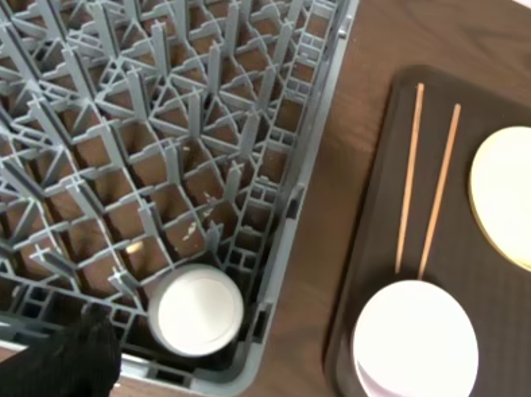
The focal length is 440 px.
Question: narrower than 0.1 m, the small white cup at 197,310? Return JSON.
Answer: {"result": true}

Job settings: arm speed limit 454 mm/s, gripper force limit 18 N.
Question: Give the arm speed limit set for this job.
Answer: 454 mm/s

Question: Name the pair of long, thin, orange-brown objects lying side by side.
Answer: They are a pair of chopsticks.

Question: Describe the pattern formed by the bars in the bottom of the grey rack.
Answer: The bars form an open lattice of crisscrossing lines with upright pegs.

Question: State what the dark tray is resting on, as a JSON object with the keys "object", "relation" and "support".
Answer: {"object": "dark tray", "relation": "on", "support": "brown wooden surface"}

